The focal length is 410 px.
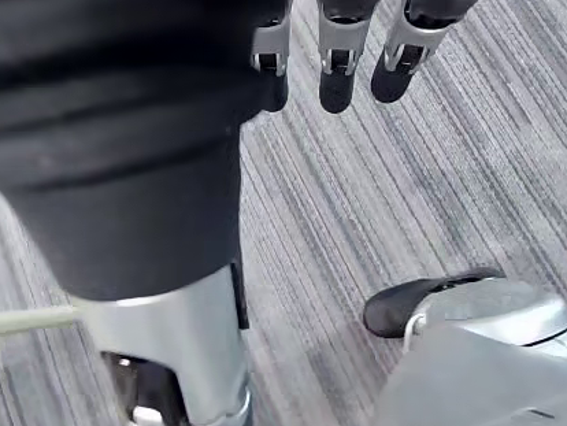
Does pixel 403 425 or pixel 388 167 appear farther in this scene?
pixel 388 167

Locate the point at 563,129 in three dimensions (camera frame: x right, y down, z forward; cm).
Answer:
(38.7, -11.6, 56.8)

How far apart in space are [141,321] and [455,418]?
0.160m

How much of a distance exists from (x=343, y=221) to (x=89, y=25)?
1.935 feet

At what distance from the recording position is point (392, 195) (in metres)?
0.608

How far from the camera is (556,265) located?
1.783 feet

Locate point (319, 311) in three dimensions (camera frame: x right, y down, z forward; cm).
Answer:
(5.4, 14.5, 60.9)

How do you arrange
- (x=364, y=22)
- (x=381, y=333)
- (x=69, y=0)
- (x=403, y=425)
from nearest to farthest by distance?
(x=69, y=0)
(x=364, y=22)
(x=403, y=425)
(x=381, y=333)

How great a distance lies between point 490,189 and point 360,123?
0.687 feet

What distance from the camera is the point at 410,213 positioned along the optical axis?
59.8 cm

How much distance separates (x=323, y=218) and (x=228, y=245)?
570 mm

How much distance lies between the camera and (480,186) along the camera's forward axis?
0.581 m

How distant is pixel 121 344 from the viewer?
6.2cm

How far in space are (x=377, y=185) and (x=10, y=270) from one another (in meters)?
0.686

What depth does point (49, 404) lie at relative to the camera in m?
0.699

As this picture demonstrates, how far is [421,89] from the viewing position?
2.048 ft

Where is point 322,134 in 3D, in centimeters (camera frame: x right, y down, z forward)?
(6.3, -12.5, 65.1)

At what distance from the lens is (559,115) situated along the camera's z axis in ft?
1.875

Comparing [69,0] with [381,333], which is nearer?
[69,0]

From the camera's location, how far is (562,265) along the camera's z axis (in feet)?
1.778

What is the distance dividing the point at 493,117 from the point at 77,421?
810 millimetres

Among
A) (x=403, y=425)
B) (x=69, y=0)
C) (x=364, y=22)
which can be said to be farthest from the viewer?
(x=403, y=425)

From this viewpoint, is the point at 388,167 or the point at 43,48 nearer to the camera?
the point at 43,48
